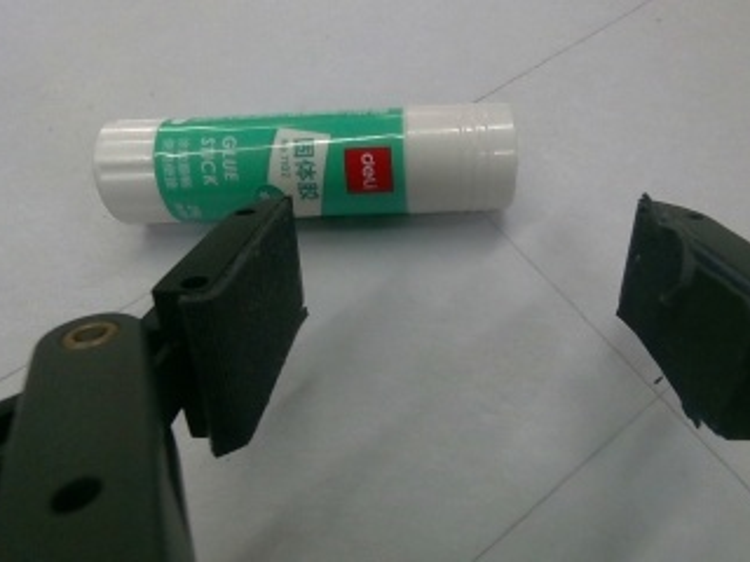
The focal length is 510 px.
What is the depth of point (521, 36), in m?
0.166
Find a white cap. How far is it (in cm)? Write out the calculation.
Pixel: (123, 146)
Endpoints: (123, 120), (138, 222)
Size in the image = √((138 - 123)² + (222 - 120)²) = 103 px
Physical size ≈ 2.4 cm
Distance from the camera = focal length × physical size / size in the image = 510 × 2.4 / 103 = 11.9 cm
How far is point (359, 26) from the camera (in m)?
0.170
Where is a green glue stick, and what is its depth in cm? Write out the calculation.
Pixel: (423, 158)
Endpoints: (94, 173), (516, 155)
Size in the image = √((516 - 94)² + (173 - 155)²) = 422 px
Physical size ≈ 9.9 cm
Distance from the camera = focal length × physical size / size in the image = 510 × 9.9 / 422 = 12.0 cm
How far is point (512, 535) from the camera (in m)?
0.103
